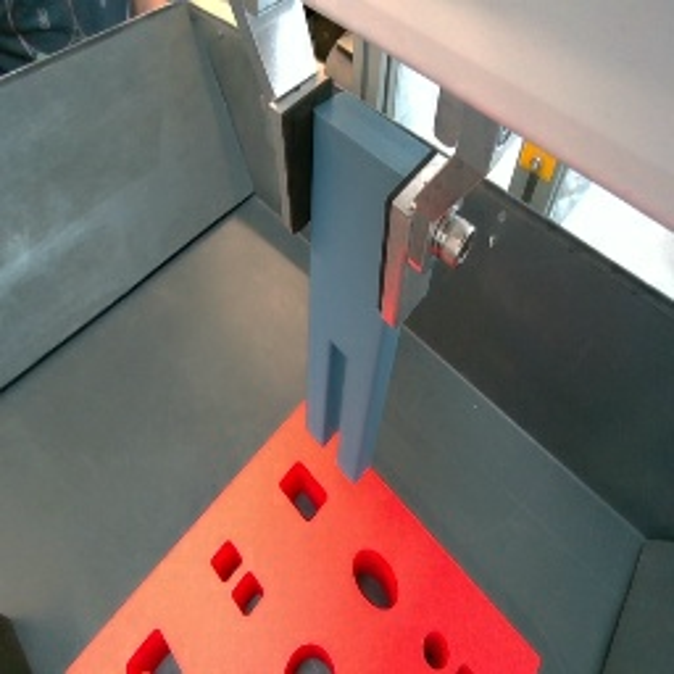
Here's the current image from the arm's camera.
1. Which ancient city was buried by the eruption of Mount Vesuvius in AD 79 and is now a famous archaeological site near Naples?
The city was Pompeii.
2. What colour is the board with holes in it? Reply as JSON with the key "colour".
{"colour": "red"}
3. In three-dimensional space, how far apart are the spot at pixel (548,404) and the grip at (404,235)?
about 33.9cm
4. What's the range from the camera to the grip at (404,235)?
about 11.0cm
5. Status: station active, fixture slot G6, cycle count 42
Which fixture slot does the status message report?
The status message reports fixture slot G6.
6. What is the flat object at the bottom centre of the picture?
A board with holes
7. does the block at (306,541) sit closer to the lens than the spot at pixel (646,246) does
yep
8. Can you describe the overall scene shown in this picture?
A gripper with metal jaws is holding a long blue piece with a forked lower end. Below it is a red board with round and rectangular holes, sitting in a grey bin with sloped sides.
